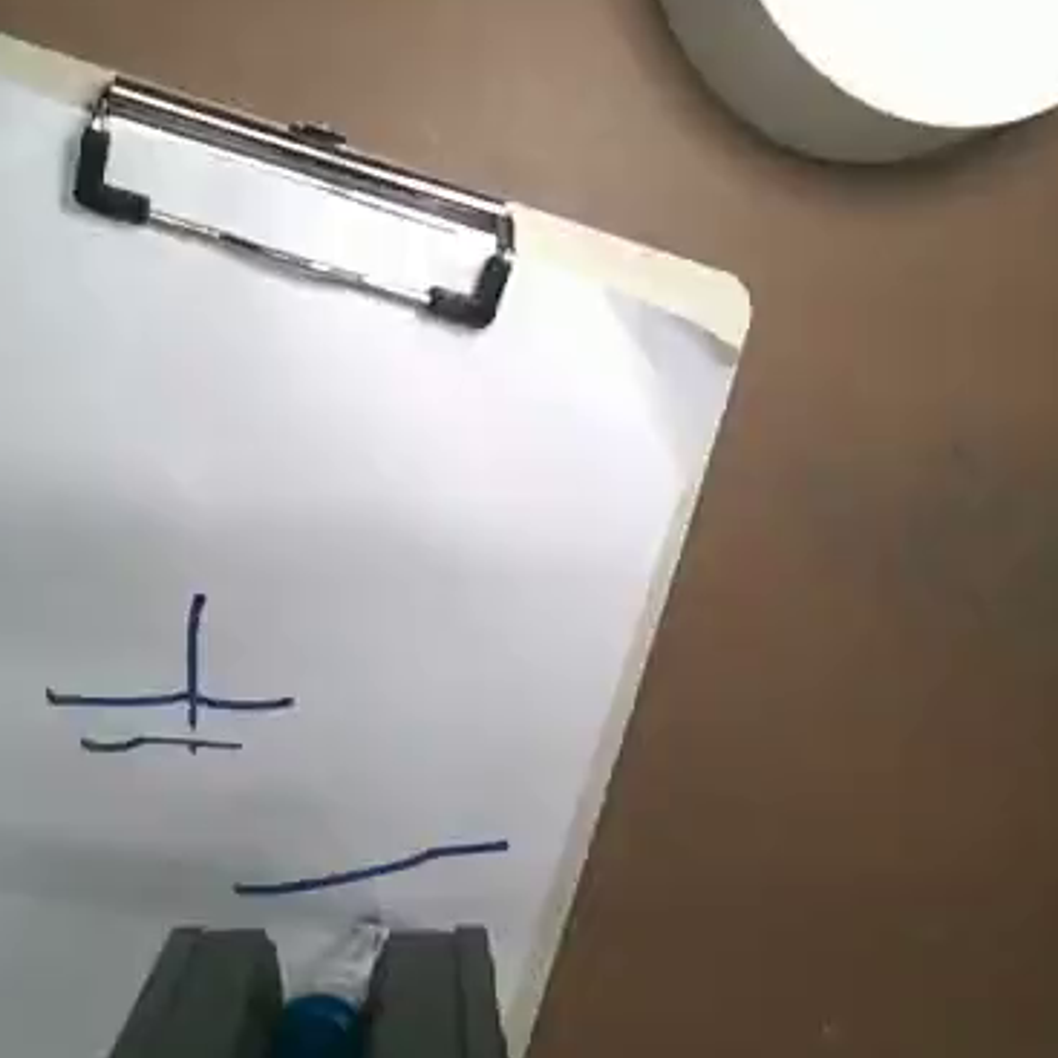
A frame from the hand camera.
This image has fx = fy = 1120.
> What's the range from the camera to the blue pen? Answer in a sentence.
The camera is 13.2 centimetres from the blue pen.
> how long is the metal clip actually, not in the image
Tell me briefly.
9.5 centimetres, roughly.
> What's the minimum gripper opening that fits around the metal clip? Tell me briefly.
About 3.1 centimetres, judging by the image.
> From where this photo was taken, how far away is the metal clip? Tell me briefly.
Maybe 24.2 centimetres.
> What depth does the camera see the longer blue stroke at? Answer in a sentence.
The longer blue stroke sits about 28.3 centimetres away.
